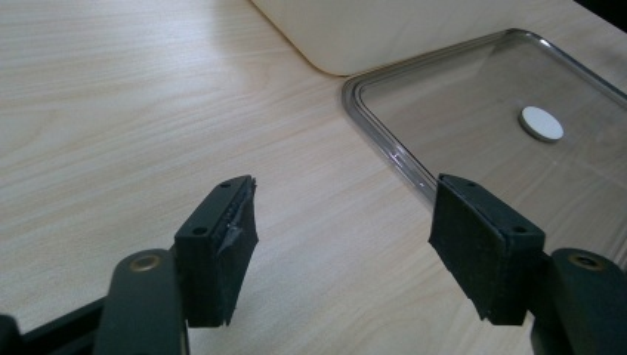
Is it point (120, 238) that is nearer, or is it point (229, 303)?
point (229, 303)

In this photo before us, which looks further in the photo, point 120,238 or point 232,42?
point 232,42

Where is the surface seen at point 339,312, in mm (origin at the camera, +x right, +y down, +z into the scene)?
(12, 60, 140)

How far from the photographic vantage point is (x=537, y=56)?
345mm

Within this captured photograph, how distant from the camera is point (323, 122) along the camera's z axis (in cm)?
20.4

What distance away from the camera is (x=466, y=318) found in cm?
15.3

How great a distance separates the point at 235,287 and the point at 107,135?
0.417ft

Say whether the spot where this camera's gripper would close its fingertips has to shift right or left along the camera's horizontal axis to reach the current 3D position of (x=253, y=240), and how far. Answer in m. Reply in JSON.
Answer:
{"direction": "left", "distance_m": 0.030}

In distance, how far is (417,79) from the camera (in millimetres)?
258

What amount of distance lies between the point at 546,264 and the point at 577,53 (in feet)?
1.454

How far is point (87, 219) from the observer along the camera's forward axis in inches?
5.39

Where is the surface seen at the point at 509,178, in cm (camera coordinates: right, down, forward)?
(13.5, 0.1, 21.8)

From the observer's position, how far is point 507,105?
27.1 cm

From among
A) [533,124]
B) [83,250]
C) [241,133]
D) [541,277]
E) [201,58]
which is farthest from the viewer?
[533,124]

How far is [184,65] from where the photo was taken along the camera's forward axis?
203 millimetres

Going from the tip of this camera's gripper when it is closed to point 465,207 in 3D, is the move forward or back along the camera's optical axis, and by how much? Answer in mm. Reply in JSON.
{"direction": "back", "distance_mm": 31}

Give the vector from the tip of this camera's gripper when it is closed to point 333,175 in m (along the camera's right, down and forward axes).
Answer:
(0.001, -0.008, 0.070)

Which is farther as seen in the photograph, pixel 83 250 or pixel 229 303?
pixel 83 250

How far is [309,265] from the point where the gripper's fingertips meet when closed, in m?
0.052

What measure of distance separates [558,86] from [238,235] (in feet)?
1.200

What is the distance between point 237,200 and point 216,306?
0.027 metres

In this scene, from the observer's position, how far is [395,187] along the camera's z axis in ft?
0.617

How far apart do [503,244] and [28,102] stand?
21.3cm

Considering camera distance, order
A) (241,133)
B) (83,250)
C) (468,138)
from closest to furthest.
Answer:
(83,250), (241,133), (468,138)

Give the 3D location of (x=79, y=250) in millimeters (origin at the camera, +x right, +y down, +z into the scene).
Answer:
(-95, 30, 129)

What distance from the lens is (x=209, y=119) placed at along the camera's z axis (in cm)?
18.4

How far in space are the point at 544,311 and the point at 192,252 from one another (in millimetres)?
72
